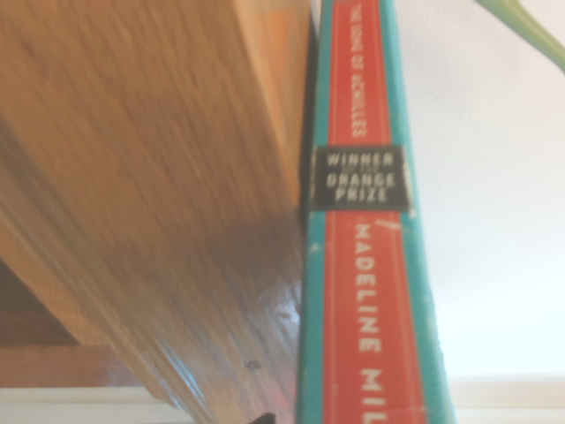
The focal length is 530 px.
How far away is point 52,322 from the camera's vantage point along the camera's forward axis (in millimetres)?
206

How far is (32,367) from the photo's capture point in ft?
0.725

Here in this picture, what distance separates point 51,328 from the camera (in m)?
0.206

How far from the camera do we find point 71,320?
0.184m
